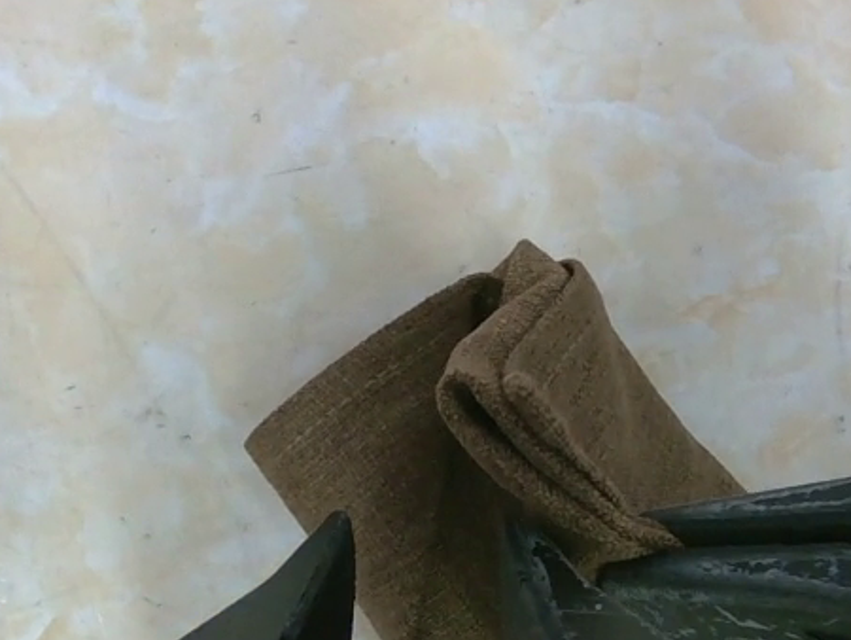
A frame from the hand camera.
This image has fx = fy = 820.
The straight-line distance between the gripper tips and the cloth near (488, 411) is 0.035m.
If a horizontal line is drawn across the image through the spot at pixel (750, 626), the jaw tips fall above it.
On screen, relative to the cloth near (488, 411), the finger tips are lower.
